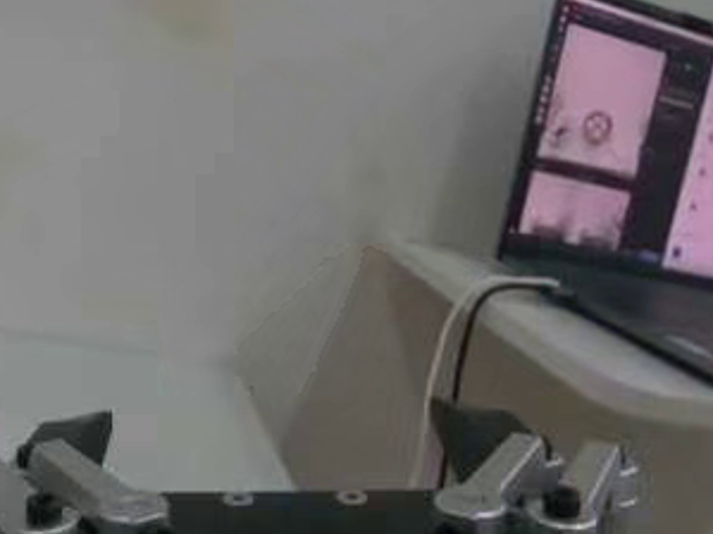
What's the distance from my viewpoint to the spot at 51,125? Maybe 0.661 meters.
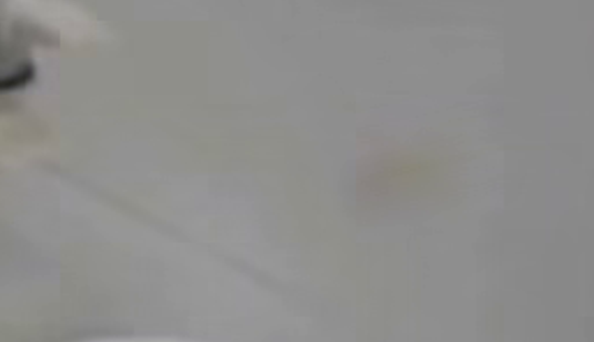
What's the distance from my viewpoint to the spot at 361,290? Maybe 0.670 meters.
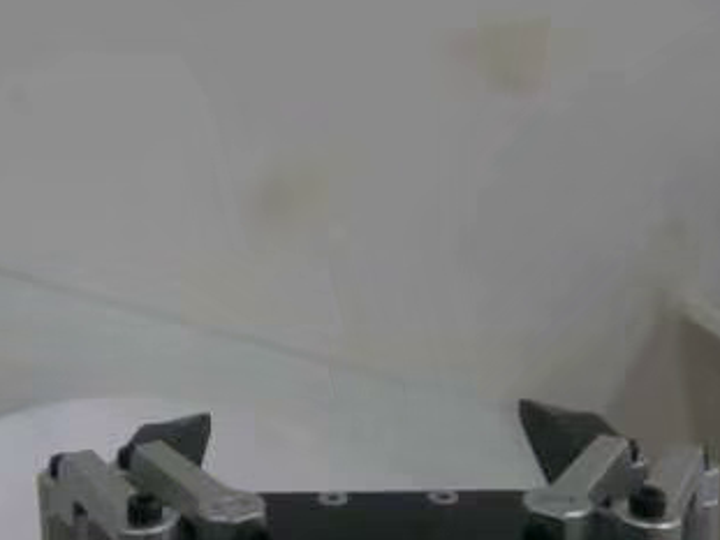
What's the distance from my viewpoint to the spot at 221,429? Maybe 0.507 meters.
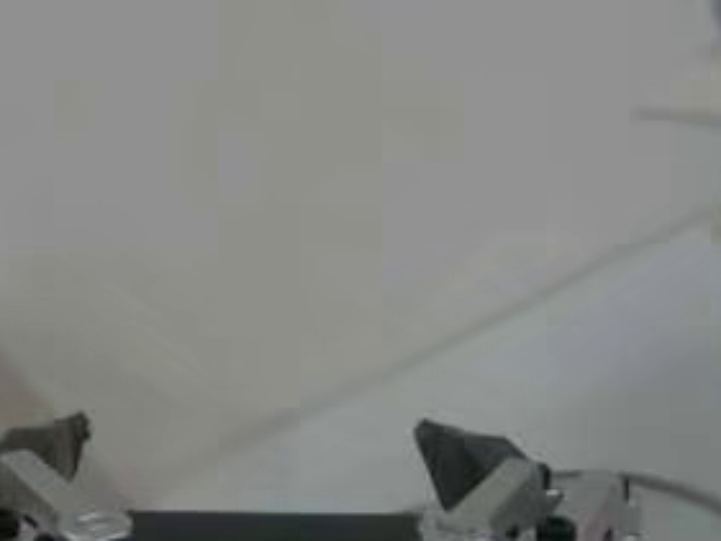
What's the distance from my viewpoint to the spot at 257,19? Maybe 0.625 meters.
